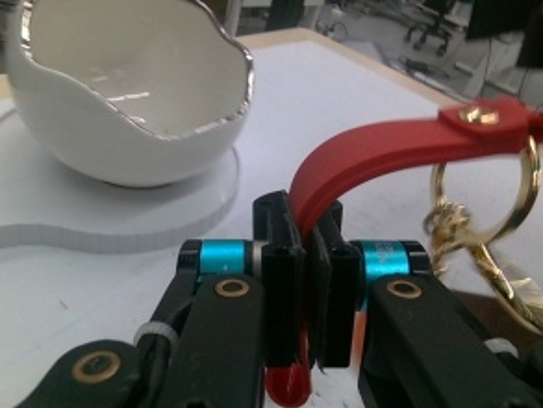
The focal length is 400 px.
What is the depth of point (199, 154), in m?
0.226
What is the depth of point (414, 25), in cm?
347.8
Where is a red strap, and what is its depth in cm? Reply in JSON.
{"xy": [425, 147], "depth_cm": 8.8}
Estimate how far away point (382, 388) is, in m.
0.076
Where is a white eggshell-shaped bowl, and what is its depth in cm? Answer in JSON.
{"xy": [130, 75], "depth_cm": 28.7}
